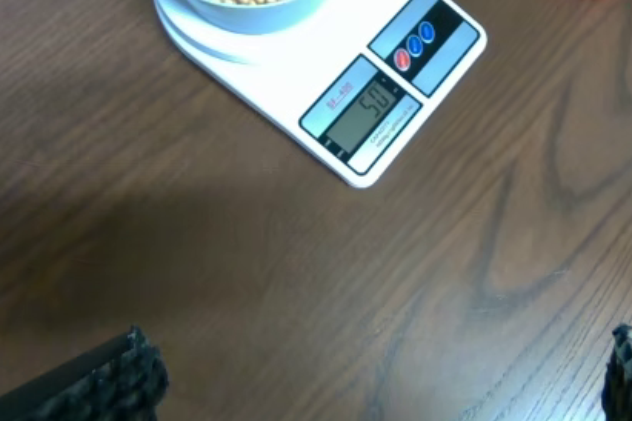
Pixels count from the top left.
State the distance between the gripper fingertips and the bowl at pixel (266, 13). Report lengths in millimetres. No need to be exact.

245

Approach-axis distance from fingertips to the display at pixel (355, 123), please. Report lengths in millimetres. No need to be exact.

245

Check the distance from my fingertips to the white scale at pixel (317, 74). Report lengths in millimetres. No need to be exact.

265

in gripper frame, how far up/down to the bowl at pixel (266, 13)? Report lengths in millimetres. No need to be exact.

up by 38

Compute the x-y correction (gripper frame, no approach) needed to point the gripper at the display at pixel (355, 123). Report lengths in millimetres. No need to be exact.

left by 21, down by 34

